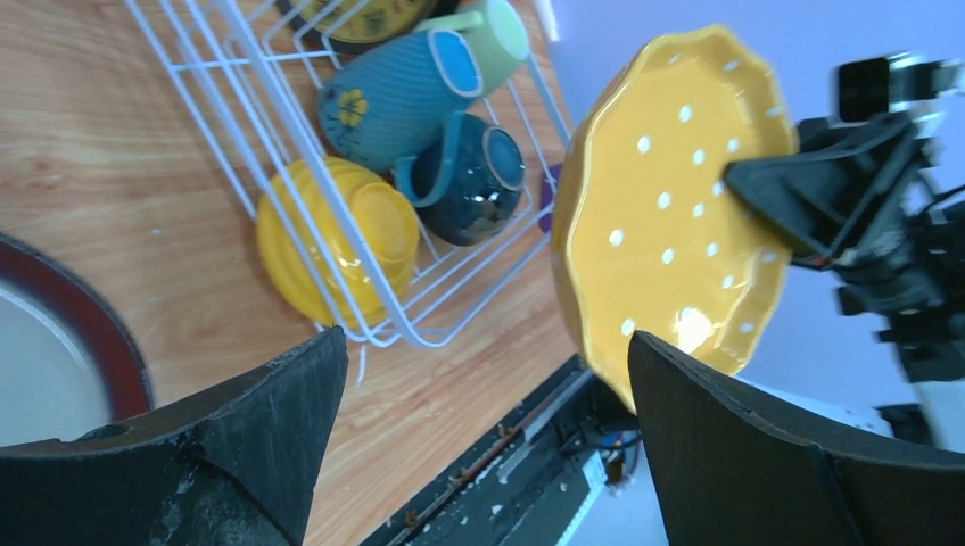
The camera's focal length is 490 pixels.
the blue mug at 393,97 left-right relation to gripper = Left.
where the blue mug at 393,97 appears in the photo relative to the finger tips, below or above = Above.
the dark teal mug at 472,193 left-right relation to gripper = Left.
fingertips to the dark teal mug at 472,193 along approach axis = 0.225m.
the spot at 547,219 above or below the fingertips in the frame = Above.
